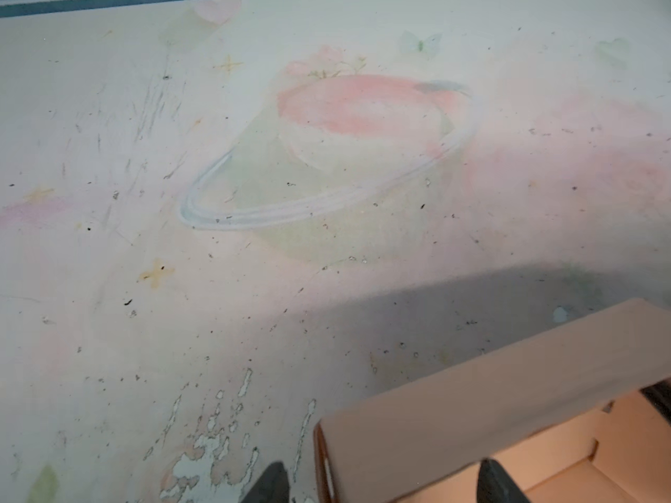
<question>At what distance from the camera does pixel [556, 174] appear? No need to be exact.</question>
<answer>About 11 inches.</answer>
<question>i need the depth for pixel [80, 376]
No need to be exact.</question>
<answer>About 10 inches.</answer>
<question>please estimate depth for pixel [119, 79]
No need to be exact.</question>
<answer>About 16 inches.</answer>
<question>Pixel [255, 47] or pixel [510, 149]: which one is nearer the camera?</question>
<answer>Pixel [510, 149].</answer>
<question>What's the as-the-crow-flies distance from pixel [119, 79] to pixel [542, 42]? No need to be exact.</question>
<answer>About 17 inches.</answer>
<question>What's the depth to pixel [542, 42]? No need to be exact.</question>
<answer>About 14 inches.</answer>
